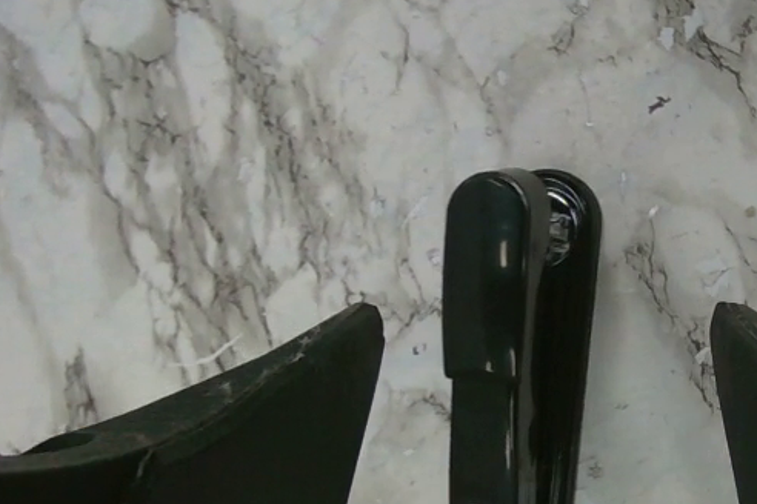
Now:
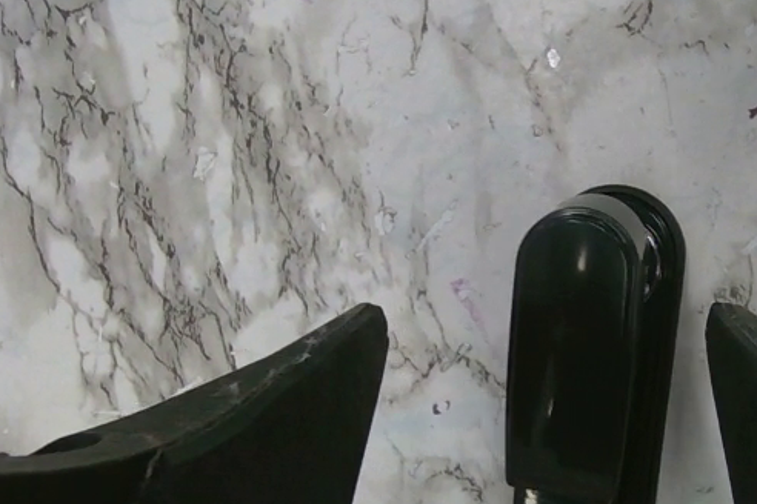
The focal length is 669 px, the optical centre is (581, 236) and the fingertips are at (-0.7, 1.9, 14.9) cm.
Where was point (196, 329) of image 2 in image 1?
[237, 296]
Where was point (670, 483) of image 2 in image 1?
[593, 402]
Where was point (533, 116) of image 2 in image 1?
[486, 120]
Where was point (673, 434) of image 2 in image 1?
[595, 364]
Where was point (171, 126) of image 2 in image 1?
[221, 143]
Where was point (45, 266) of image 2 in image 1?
[128, 254]
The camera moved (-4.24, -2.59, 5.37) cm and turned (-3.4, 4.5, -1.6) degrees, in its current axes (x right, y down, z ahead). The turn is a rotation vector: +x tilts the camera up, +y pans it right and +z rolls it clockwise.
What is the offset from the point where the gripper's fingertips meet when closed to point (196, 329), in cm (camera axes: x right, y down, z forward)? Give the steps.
Same point in image 1: (237, 296)
Lens distortion: small
Without the rotation = (237, 296) rotated by (3.4, -4.5, 1.6) degrees = (168, 247)
Shift in y = 247 − 329 = -82 px
Pixels from centre = 247 − 236 = 11 px
Depth = (focal length × move down − pixels from centre × move ahead) ÷ shift = (669 × (-2.59) − 11 × 5.37) ÷ (-82) = (-1732.71 − 59.07) ÷ (-82) = -1791.78 ÷ (-82) = 21.9 cm
Right of the camera ≈ -12.8 cm
Down from the camera ≈ 3.1 cm
From the fingertips = (right, down, depth) − fingertips = (-12.8, 3.1, 21.9) − (-0.7, 1.9, 14.9) = (-12.1, 1.2, 7.0) cm
Between the fingers? no
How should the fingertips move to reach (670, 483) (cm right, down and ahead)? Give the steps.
Same point in image 1: (593, 402)
Lens distortion: small
Without the rotation = (593, 402) rotated by (3.4, -4.5, 1.6) degrees = (537, 360)
Shift in x = 537 − 670 = -133 px
Pixels from centre = 537 − 581 = -44 px
Depth = (focal length × move right − pixels from centre × move ahead) ÷ shift = (669 × (-4.24) − (-44) × 5.37) ÷ (-133) = (-2836.56 − (-236.28)) ÷ (-133) = -2600.28 ÷ (-133) = 19.6 cm
Right of the camera = (x − centre x) × depth ÷ focal length = (670 − 581) × 19.6 ÷ 669 = 2.6 cm
Down from the camera = (y − centre y) × depth ÷ focal length = (483 − 236) × 19.6 ÷ 669 = 7.2 cm
From the fingertips = (right, down, depth) − fingertips = (2.6, 7.2, 19.6) − (-0.7, 1.9, 14.9) = (3.3, 5.3, 4.7) cm
Between the fingers? no
